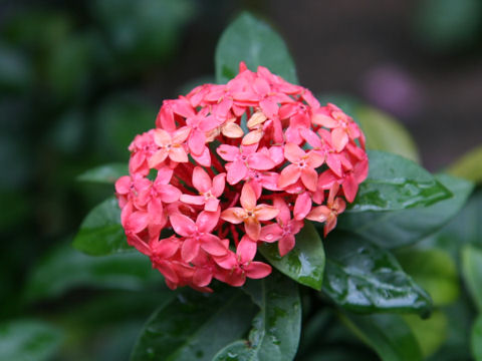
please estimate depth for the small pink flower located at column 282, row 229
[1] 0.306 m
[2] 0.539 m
1
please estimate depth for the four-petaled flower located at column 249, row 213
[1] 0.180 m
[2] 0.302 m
2
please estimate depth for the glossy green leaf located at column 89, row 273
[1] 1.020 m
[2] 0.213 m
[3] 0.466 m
3
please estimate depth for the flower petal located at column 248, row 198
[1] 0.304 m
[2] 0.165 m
1
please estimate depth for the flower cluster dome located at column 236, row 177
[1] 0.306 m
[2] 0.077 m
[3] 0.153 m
1
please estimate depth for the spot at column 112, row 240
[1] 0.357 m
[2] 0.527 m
1
